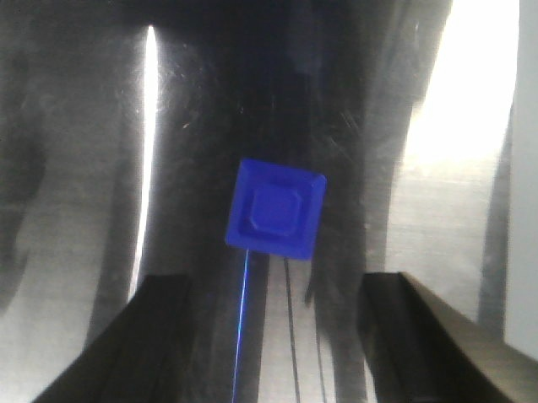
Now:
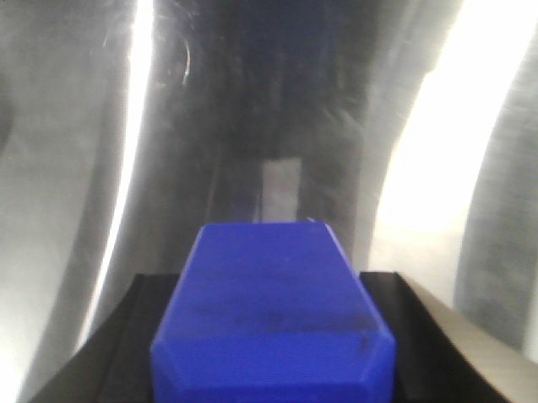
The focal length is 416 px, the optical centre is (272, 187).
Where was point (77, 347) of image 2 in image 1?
hidden
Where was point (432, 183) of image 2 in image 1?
[407, 186]
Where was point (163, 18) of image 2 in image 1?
[178, 77]
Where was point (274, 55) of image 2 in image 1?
[268, 96]
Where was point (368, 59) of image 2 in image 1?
[344, 91]
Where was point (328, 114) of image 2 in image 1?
[316, 139]
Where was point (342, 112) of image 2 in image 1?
[327, 136]
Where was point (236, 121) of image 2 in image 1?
[243, 152]
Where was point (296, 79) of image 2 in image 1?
[288, 114]
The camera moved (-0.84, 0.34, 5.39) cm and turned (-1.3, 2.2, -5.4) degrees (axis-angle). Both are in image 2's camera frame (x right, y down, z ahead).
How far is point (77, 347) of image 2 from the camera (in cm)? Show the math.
Match in image 1: hidden, so can't triangulate
Depth by eye ≈ 21.5 cm
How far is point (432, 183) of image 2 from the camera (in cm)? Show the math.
Match in image 1: (407, 186)
Lens distortion: small
Corrected for the turn = (407, 186) rotated by (1.3, -2.2, 5.4) degrees = (390, 188)
Disparity in x = 390 - 432 = -42 px
Pixels from centre = 390 - 272 = 118 px
Depth = (focal length × move right - pixels from centre × move ahead) / disparity = (416 × (-0.84) - 118 × 5.39) / (-42) = (-349.44 - 636.02) / (-42) = -985.46 / (-42) = 23.5 cm
